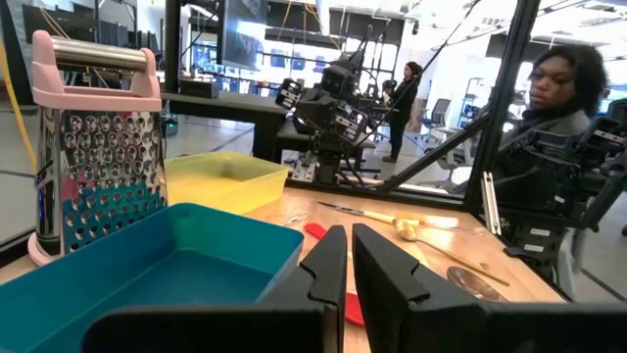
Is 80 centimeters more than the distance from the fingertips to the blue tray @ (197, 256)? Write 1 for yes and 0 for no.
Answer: 1
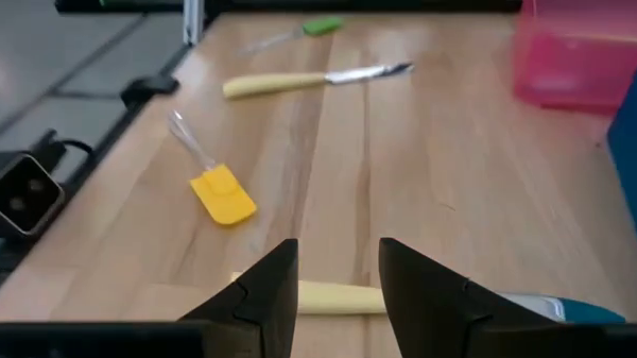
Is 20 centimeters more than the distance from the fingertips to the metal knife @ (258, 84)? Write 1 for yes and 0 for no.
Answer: 0
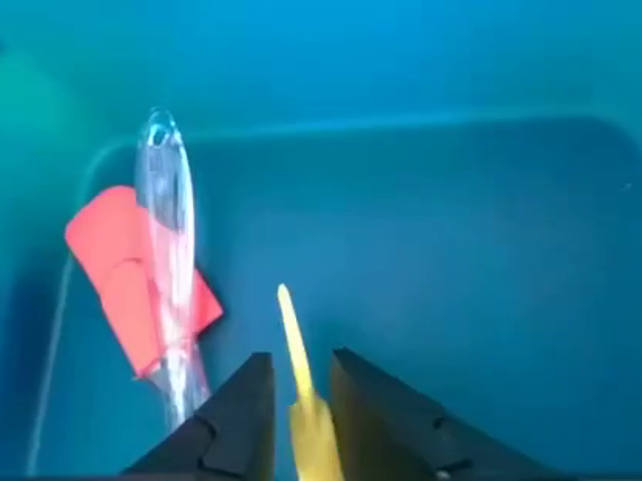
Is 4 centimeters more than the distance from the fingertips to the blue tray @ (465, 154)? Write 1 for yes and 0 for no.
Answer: 0
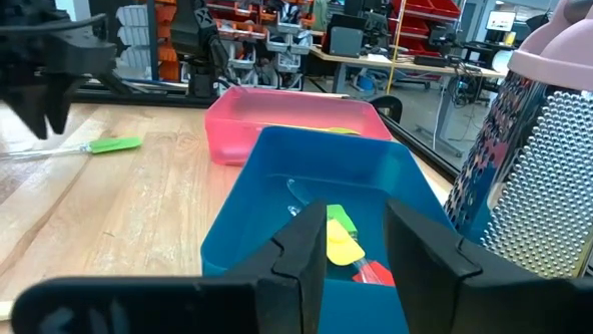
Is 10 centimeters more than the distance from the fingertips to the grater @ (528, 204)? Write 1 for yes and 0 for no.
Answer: 0
